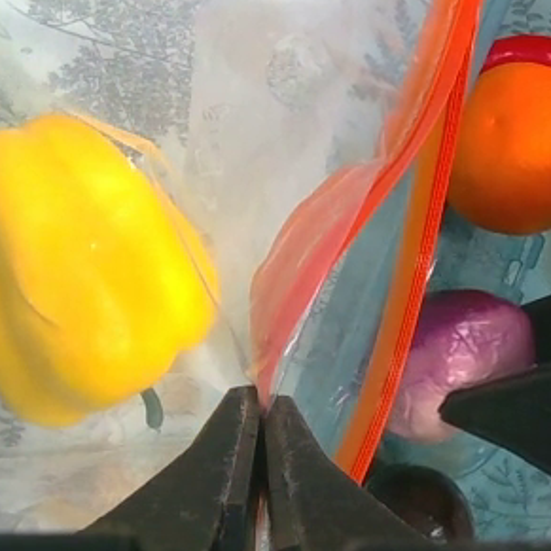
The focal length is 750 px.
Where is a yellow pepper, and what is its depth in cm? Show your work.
Location: (82, 275)
Opposite edges: (12, 129), (132, 397)
Apparent span = sqrt((132 - 12)^2 + (397 - 129)^2) = 294 px
Physical span ≈ 9.2 cm
Depth = focal length * physical span / apparent span = 750 * 9.2 / 294 = 23.5 cm
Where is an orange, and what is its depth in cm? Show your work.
Location: (533, 150)
Opposite edges: (517, 233), (548, 66)
Apparent span = sqrt((548 - 517)^2 + (233 - 66)^2) = 170 px
Physical span ≈ 7.2 cm
Depth = focal length * physical span / apparent span = 750 * 7.2 / 170 = 31.8 cm
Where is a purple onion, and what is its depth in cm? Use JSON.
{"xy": [474, 339], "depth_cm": 29.2}
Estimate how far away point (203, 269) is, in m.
0.25
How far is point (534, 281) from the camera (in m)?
0.41
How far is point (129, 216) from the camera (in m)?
0.23
